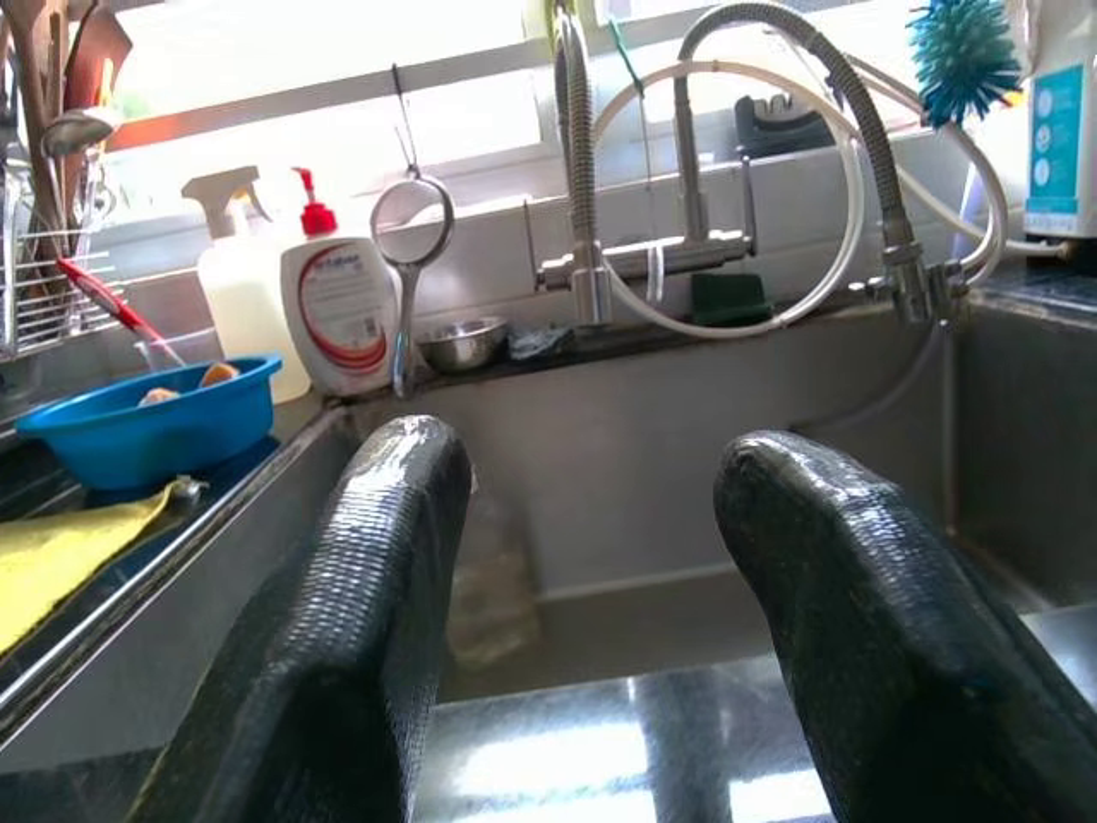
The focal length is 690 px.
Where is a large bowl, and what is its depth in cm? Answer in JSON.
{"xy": [120, 444], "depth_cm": 41.8}
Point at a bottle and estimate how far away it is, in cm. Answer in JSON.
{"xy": [237, 266], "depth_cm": 59.2}
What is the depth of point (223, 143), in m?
0.630
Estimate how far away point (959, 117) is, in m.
0.456
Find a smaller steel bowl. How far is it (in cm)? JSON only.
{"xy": [458, 347], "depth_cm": 59.5}
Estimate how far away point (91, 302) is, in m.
0.572
